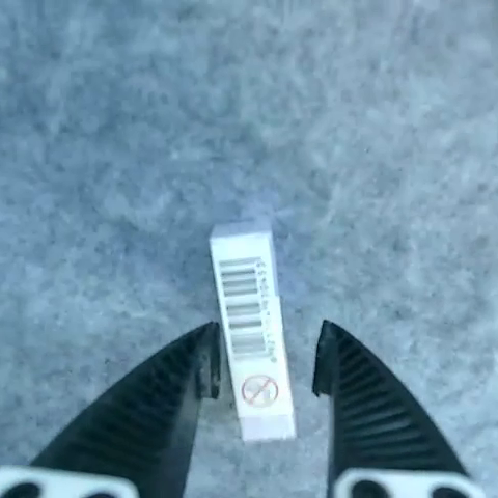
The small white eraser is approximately 1.6 centimeters in width.
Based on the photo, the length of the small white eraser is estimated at 6.3 centimeters.
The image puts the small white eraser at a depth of 12.5 centimeters.
